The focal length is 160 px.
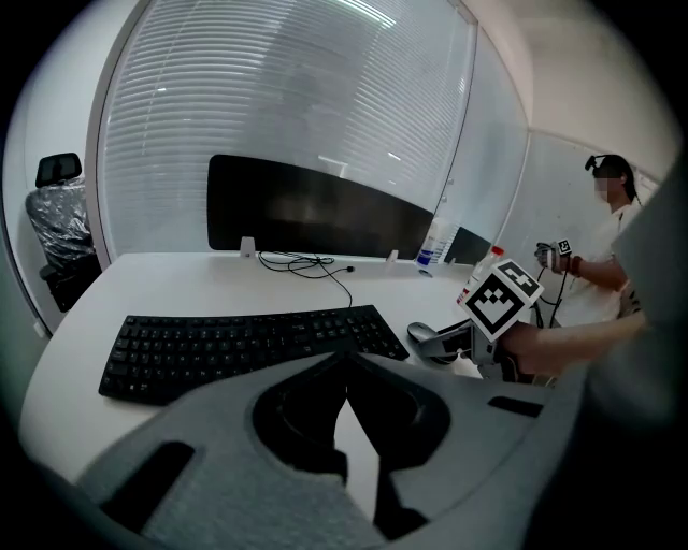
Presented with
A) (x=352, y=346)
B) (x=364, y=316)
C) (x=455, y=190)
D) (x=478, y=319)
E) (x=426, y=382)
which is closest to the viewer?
(x=426, y=382)

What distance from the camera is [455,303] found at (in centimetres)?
49.4

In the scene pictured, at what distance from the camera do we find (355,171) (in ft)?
1.493

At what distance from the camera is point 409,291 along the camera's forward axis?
1.570 feet

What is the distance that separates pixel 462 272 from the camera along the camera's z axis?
2.959 ft

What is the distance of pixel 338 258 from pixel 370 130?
1.421 ft

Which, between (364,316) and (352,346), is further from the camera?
(364,316)

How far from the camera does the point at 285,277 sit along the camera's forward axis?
0.377 metres

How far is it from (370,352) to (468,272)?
3.545ft

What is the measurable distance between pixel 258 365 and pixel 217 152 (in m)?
0.473

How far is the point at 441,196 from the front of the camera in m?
0.655

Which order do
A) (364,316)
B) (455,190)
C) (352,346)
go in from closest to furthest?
(352,346) < (364,316) < (455,190)

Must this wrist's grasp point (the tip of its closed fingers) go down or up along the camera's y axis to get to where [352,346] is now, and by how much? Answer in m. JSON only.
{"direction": "down", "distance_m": 0.055}

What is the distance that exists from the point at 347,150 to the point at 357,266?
0.366 meters

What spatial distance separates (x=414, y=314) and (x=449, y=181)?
2.192 feet

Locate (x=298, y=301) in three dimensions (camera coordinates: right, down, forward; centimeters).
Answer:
(-9.3, 5.4, 31.6)

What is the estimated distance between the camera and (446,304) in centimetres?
47.0

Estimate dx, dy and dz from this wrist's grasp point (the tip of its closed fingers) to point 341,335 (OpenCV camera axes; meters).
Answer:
(-0.013, 0.041, 0.131)

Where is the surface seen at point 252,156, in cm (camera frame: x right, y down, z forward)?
(-23.3, -29.9, 32.3)

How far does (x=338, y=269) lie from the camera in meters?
0.487

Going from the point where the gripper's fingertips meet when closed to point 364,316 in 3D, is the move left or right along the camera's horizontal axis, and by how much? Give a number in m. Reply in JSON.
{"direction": "right", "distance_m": 0.030}

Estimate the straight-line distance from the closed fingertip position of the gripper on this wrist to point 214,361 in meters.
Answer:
0.171

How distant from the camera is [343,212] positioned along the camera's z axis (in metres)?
0.464

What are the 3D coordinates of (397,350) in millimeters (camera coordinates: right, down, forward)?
(86, 125, 245)

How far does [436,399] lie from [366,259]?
1.911 ft

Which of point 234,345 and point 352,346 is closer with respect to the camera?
point 234,345

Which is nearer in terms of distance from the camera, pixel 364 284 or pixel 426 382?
pixel 426 382
